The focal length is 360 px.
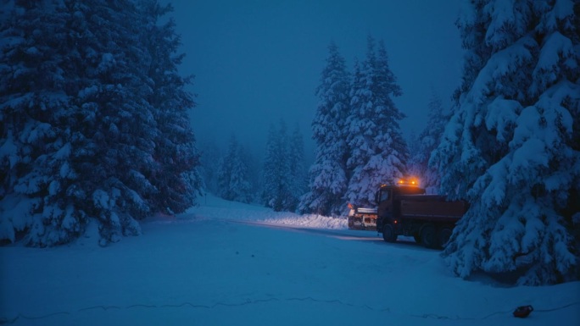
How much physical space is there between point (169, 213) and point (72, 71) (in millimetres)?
9770

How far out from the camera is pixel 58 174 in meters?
12.6

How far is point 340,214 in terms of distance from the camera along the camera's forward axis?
3116 centimetres

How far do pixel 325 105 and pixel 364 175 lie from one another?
25.0 feet

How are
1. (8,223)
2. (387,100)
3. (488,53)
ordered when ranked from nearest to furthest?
(488,53) → (8,223) → (387,100)

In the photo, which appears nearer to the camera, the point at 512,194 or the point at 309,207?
the point at 512,194

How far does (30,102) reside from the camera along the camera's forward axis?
12.5 m

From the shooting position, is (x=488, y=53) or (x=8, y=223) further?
(x=8, y=223)

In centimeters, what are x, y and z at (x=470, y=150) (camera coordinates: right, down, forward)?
(453, -32, 900)

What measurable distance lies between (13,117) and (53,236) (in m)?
4.71

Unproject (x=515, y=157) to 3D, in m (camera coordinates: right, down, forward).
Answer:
(5.01, -0.11, 7.94)

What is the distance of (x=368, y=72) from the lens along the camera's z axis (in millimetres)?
30469

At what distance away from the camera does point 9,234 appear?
12.5m

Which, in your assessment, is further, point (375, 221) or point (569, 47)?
point (375, 221)

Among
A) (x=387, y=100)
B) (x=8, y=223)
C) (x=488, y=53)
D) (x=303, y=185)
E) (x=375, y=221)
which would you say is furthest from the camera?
(x=303, y=185)

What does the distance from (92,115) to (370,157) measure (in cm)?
2151

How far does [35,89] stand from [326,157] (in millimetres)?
22744

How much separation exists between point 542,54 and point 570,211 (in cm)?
376

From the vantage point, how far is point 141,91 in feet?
51.8

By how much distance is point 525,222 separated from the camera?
840 centimetres

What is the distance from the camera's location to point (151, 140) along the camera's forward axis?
1706 centimetres

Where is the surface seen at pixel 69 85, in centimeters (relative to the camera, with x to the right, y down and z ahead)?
(-840, -294, 1366)

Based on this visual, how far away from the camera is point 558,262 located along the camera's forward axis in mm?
7762
